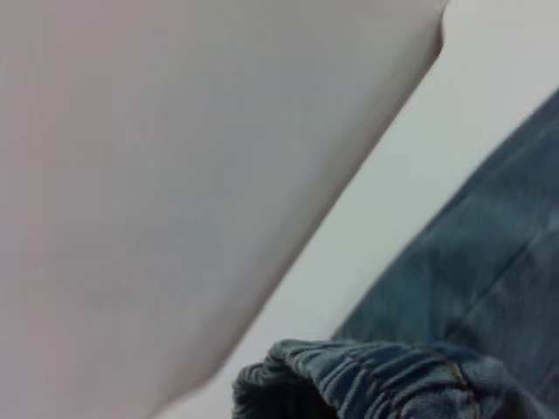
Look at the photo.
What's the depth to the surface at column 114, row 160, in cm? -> 28.0 cm
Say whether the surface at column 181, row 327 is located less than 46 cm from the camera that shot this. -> yes
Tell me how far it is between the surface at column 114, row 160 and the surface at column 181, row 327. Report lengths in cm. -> 13.5 cm
